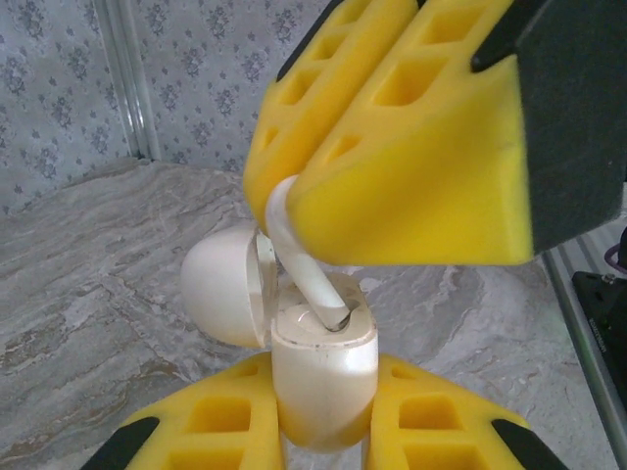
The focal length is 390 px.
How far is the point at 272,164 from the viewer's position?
76mm

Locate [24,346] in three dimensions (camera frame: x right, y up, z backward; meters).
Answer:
(-0.262, -0.099, -0.340)

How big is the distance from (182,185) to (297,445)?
0.602m

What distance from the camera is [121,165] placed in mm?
683

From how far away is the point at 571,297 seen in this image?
415mm

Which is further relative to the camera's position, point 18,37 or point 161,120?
point 161,120

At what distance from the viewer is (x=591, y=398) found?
31.3 cm

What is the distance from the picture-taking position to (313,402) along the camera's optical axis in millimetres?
65

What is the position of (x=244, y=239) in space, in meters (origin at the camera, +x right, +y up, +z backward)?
(-0.014, -0.001, -0.071)

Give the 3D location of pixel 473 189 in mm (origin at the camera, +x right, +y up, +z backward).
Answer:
(23, 7, -57)

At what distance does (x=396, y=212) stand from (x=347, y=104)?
32 millimetres

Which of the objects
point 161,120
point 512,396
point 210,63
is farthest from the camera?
point 161,120

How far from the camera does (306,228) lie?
0.064 m

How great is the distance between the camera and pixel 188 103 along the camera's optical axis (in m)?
0.719

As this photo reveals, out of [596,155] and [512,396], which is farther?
[512,396]

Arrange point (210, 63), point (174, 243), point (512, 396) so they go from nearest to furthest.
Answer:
point (512, 396) < point (174, 243) < point (210, 63)

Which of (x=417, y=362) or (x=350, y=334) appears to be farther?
(x=417, y=362)

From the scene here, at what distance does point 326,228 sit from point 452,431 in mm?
37

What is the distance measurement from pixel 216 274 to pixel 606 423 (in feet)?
1.190

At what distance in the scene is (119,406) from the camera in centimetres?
29.4

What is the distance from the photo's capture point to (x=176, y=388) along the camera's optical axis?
0.310 meters

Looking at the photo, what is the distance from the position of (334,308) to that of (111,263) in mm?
447

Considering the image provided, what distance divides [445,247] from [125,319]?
1.246 feet
